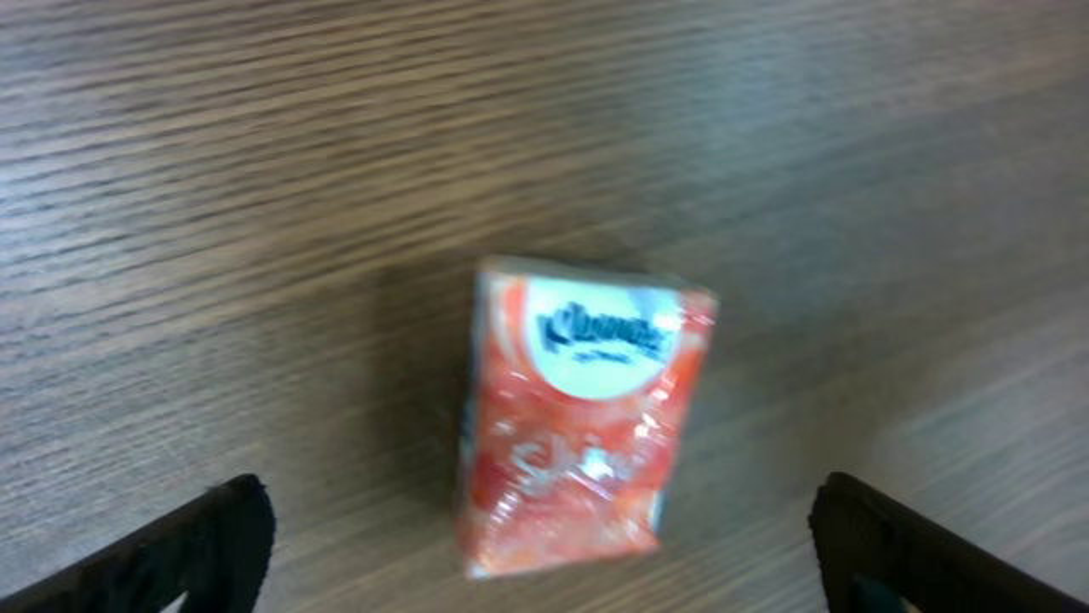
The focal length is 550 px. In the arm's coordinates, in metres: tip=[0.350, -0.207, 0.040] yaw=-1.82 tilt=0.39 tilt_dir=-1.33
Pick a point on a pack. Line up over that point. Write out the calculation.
Pack: pixel (581, 414)
Where the gripper would land: (498, 430)
Error right in the picture ≈ 0.019 m
Error up in the picture ≈ 0.003 m
Picture right, in the arm's axes = (cos(yaw), sin(yaw)) = (cos(-1.82), sin(-1.82)) = (-0.247, -0.969)
Picture up, in the arm's axes = (-sin(yaw), cos(yaw)) = (0.969, -0.247)
Move = error right × picture right + error up × picture up = 0.019 × (-0.247, -0.969) + 0.003 × (0.969, -0.247) = (-0.002, -0.019) m
New position = tip + move = (0.350, -0.207) + (-0.002, -0.019) = (0.348, -0.226) m
Distance to move = √((-0.002)² + (-0.019)²) = 0.019 m
Lined up to begin with (within 0.02 m)? 0.019 < 0.02, so yes
